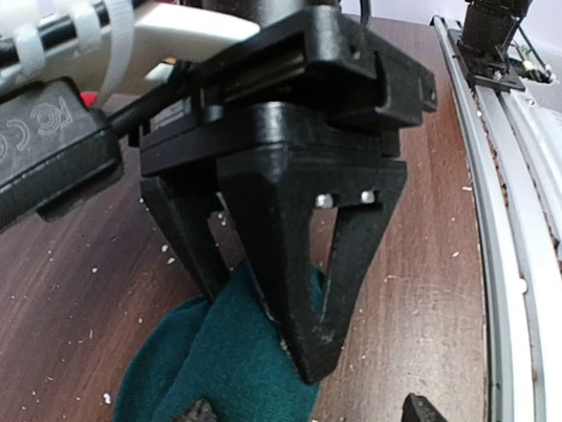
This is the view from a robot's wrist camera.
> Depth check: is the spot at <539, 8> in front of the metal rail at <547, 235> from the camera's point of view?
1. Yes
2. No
2
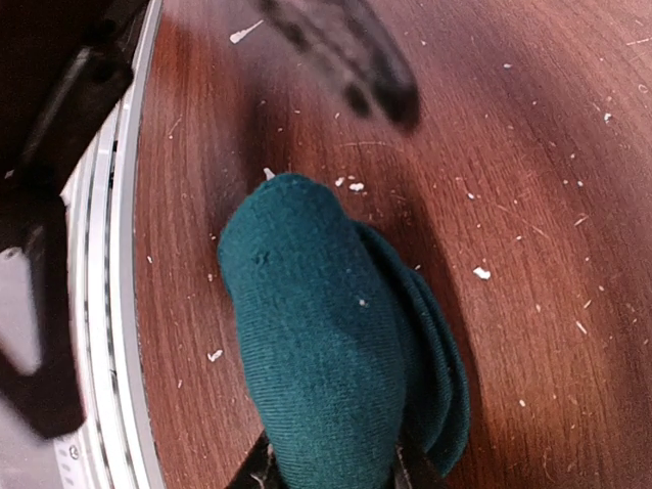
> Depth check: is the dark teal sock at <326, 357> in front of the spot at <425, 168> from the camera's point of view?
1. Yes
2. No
1
